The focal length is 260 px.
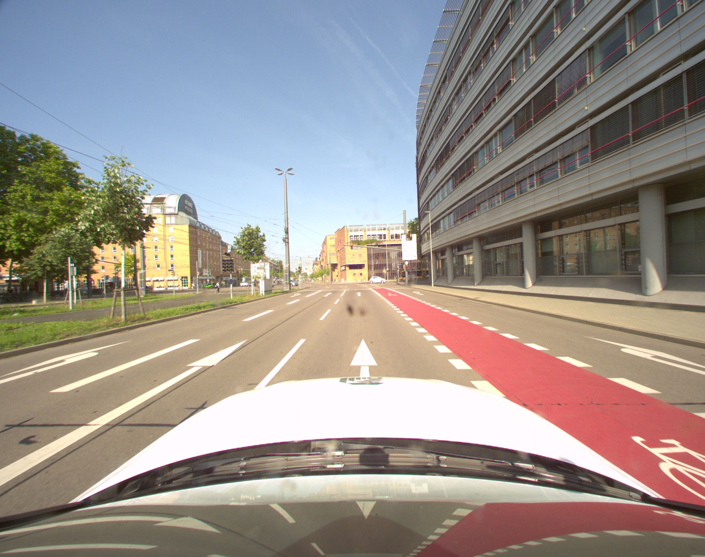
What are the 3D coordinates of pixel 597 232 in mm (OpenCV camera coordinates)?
(11269, -2056, 12386)

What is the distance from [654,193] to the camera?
9.37 meters

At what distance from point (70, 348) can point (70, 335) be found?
1625 mm

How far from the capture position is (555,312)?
376 inches

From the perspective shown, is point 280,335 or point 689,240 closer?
point 280,335

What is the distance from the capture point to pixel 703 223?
347 inches

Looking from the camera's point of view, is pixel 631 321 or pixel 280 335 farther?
pixel 631 321

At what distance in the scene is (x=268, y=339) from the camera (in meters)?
6.62

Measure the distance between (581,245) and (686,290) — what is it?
494 centimetres

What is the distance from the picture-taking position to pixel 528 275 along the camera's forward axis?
50.6ft

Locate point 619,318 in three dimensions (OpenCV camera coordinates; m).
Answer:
(7.79, 1.22, 7.84)

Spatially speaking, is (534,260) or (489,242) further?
(489,242)

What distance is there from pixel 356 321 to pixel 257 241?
15.0m

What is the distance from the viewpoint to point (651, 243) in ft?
31.0

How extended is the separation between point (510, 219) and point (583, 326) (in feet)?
33.0

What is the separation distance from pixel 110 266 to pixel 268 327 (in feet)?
322

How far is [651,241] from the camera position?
30.9ft

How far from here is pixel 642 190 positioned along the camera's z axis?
9.58 meters

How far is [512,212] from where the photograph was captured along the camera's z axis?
51.9ft

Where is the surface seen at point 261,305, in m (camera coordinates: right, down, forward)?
(-5.49, 1.61, 15.10)

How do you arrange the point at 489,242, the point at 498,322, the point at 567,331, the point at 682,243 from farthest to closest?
the point at 489,242 > the point at 682,243 > the point at 498,322 > the point at 567,331

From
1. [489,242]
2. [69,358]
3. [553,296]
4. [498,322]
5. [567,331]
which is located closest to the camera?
[69,358]

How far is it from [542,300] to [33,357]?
1701 centimetres
